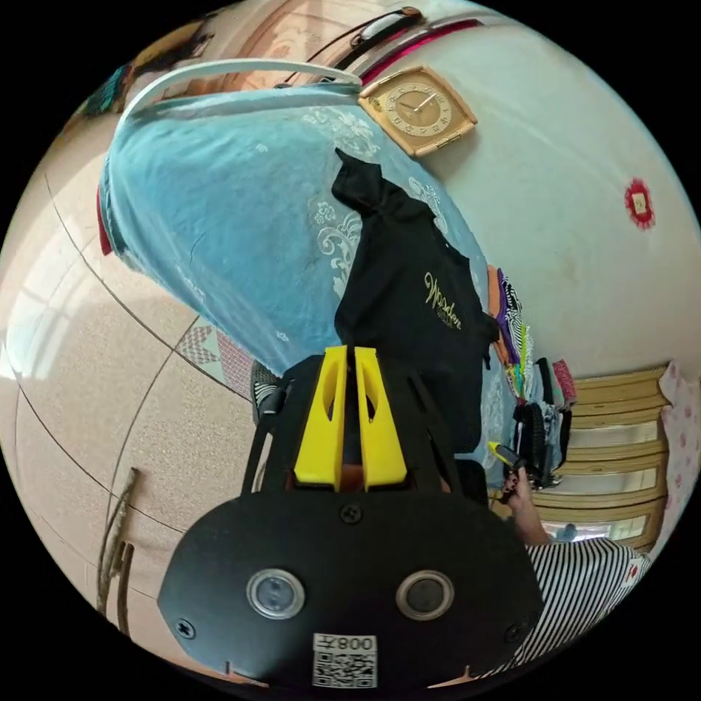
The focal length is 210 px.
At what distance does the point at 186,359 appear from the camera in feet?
2.01

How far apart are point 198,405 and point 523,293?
69.67 inches

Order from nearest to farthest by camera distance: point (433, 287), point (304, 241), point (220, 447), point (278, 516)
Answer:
point (278, 516) < point (304, 241) < point (433, 287) < point (220, 447)

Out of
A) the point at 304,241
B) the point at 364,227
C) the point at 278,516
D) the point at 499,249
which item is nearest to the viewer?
the point at 278,516

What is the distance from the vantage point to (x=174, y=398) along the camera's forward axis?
0.57m

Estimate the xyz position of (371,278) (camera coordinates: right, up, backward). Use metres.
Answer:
(0.038, 0.132, -0.366)

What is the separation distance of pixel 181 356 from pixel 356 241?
699mm

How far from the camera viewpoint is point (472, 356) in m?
0.63

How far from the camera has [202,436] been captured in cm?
60.8

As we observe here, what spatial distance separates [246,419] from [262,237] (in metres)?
0.69

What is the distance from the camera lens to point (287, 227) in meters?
0.27

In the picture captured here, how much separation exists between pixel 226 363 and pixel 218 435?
0.27 meters

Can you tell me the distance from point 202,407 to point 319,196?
749 millimetres

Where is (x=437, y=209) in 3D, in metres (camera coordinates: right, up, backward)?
(0.339, 0.555, -0.666)

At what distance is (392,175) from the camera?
1.660ft

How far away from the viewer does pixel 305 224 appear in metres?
0.29

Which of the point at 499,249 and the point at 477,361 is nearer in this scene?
the point at 477,361

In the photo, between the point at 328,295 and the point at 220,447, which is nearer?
the point at 328,295

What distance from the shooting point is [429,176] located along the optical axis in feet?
2.28

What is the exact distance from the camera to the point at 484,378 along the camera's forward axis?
0.72 meters

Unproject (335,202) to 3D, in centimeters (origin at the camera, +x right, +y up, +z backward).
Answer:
(-2.9, 28.4, -34.3)

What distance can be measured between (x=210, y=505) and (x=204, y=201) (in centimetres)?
95.4

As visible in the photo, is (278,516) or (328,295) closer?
(278,516)
